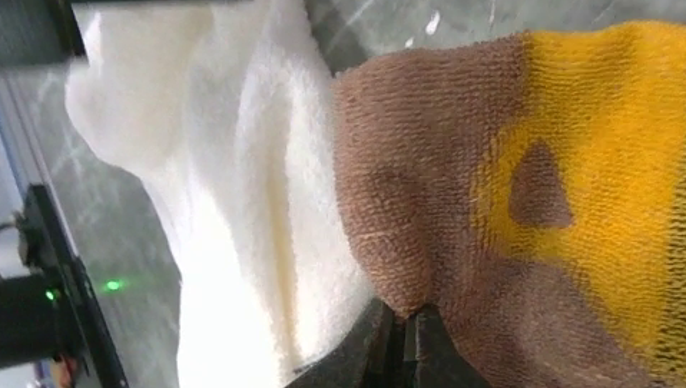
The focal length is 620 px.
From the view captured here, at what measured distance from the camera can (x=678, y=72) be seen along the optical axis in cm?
11.6

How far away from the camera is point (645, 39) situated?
0.397 feet

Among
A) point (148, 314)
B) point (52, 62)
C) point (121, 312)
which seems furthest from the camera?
point (121, 312)

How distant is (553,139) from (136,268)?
0.990ft

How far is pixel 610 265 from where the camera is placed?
12.6 cm

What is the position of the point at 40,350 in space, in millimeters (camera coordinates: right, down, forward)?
(-202, 106, 443)

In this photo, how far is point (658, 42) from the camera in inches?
4.70

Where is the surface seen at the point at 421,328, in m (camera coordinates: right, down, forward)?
(0.015, 0.025, 0.114)

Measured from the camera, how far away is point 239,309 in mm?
240

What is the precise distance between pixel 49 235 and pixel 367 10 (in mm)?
360

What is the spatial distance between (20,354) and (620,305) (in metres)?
0.421

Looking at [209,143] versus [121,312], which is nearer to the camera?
[209,143]

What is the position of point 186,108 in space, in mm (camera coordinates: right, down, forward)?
(-61, -34, 261)

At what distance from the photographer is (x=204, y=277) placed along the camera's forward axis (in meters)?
0.269

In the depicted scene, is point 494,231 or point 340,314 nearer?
point 494,231

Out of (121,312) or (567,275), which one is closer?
(567,275)

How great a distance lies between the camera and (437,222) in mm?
140

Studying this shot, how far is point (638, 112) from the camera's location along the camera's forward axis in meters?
0.121

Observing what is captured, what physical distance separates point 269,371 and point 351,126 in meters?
0.123

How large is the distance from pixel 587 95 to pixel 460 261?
4.7 centimetres

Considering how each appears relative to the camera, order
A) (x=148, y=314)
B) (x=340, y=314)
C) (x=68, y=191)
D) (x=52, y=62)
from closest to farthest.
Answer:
1. (x=52, y=62)
2. (x=340, y=314)
3. (x=148, y=314)
4. (x=68, y=191)

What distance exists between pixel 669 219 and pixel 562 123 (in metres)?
0.032

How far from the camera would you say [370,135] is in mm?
136
